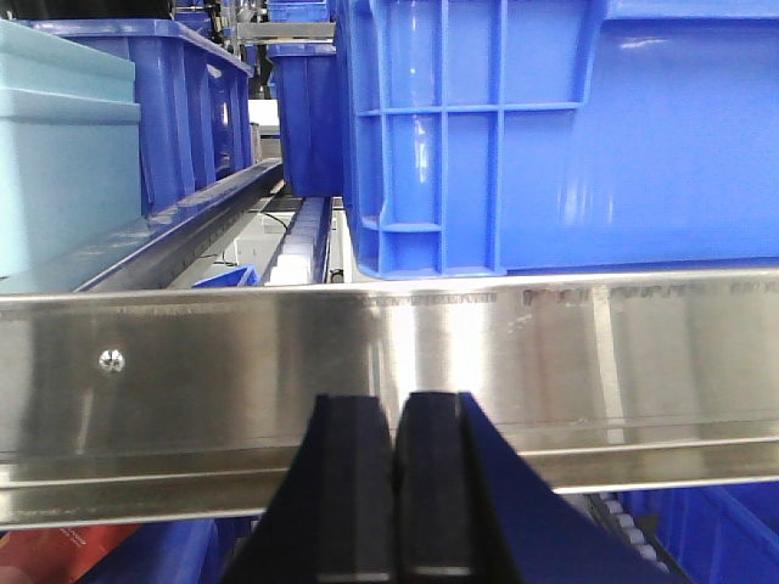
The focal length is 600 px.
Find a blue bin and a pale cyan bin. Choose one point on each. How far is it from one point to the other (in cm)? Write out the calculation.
Blue bin: at (307, 79), depth ≈ 67.2 cm
Pale cyan bin: at (68, 112), depth ≈ 36.8 cm
Offset across the image ≈ 15.7 cm
Depth offset = 67.2 − 36.8 = 30.4 cm
Total distance = √(offset across the image² + depth offset²) = √(15.7² + 30.4²) = 34.2 cm
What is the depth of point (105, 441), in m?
0.232
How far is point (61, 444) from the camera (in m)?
0.232
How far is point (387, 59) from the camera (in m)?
0.272
